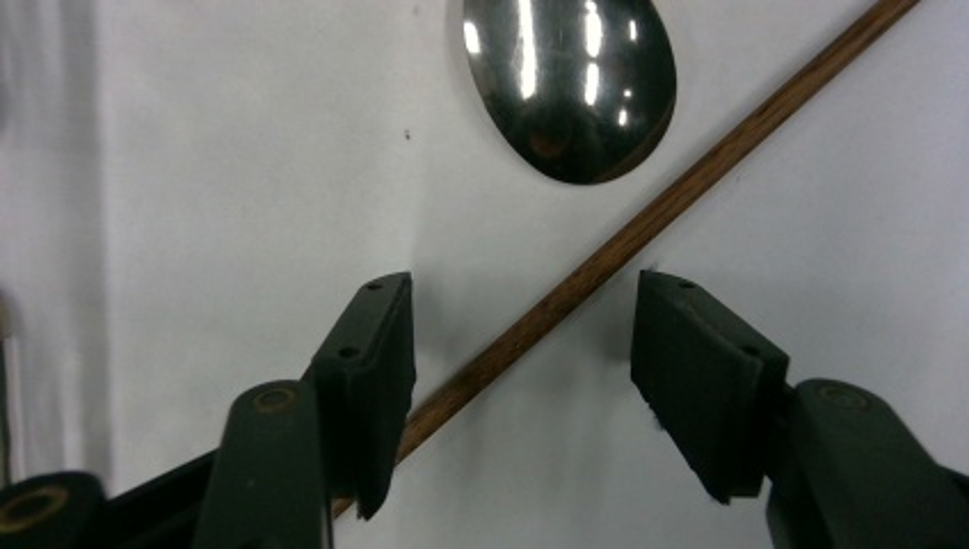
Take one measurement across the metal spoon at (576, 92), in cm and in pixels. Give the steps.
Physical size ≈ 3.9 cm
Edge pixels: (481, 92), (675, 92)
Size in pixels = 675 - 481 = 194 px
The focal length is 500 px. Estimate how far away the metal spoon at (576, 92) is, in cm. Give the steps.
Depth = focal length * physical size / size in pixels = 500 * 3.9 / 194 = 10.1 cm
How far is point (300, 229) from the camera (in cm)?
11.1
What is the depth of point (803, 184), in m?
0.10
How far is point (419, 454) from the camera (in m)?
0.12
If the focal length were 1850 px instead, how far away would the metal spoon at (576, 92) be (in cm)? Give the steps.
Depth = focal length * physical size / size in pixels = 1850 * 3.9 / 194 = 37.2 cm
